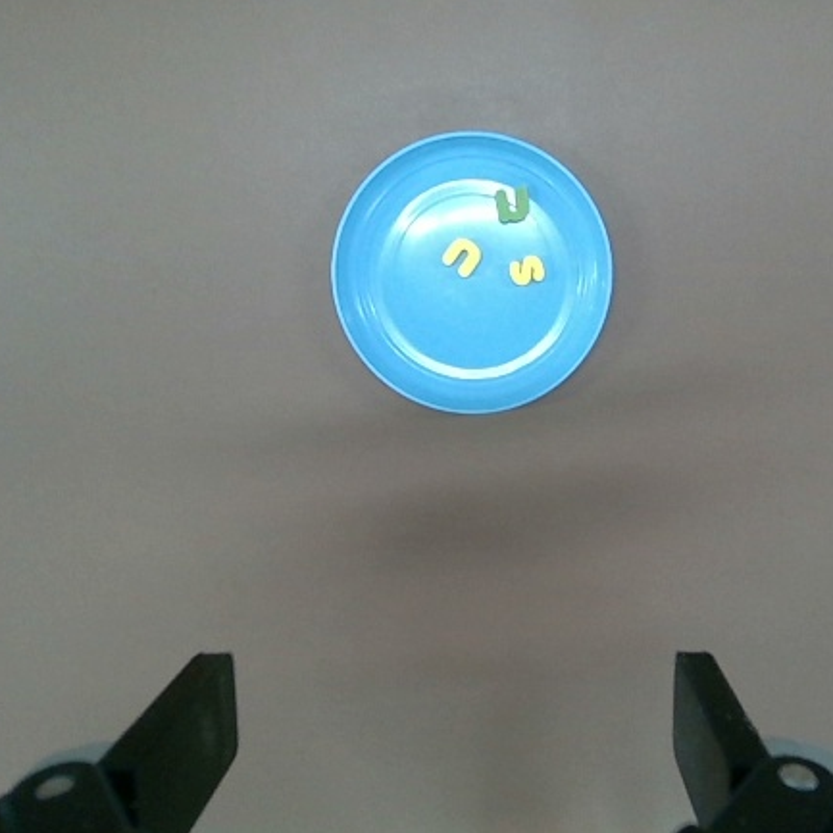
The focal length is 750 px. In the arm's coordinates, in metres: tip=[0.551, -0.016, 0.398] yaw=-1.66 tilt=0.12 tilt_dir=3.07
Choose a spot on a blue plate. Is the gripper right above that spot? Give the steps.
Blue plate: pixel (445, 306)
Spot straight below the gripper: (488, 359)
Offset right in the picture ≈ -0.030 m
Offset up in the picture ≈ 0.040 m
Picture right, in the arm's axes = (cos(yaw), sin(yaw)) = (cos(-1.66), sin(-1.66)) = (-0.089, -0.996)
Picture up, in the arm's axes = (-sin(yaw), cos(yaw)) = (0.996, -0.089)
Move = offset right × picture right + offset up × picture up = -0.030 × (-0.089, -0.996) + 0.040 × (0.996, -0.089) = (0.043, 0.026) m
Target = tip + move = (0.551, -0.016) + (0.043, 0.026) = (0.594, 0.010) m
Distance to move = √(0.043² + 0.026²) = 0.050 m
Lined up (within 0.02 m)? 0.050 ≥ 0.02, so no
